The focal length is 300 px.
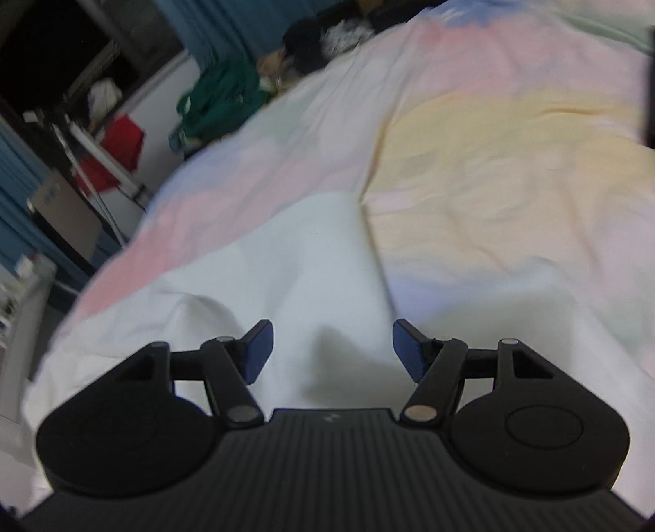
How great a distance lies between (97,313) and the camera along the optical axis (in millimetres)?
412

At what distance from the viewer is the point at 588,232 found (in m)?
0.180

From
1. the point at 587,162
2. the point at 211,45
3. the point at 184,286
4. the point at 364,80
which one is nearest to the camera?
the point at 587,162

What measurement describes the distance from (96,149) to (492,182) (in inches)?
47.65

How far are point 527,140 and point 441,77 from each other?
0.169 meters

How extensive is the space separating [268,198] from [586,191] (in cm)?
34.3

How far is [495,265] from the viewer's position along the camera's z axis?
20.7 cm

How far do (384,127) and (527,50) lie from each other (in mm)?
266

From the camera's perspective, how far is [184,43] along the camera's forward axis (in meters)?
1.050

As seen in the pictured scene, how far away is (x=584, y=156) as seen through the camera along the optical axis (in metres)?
0.205

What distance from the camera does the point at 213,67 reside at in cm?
107.5

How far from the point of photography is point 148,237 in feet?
1.388

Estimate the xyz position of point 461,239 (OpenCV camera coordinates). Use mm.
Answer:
(102, -17, 232)

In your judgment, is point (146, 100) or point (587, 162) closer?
point (587, 162)

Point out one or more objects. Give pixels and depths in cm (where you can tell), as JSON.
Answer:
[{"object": "bed", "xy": [491, 184], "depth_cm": 24.3}, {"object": "trousers", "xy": [287, 266]}]

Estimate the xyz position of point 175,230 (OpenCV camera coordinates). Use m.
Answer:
(-0.234, -0.044, 0.404)

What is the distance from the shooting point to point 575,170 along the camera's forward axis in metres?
0.206

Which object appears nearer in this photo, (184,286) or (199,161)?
(184,286)
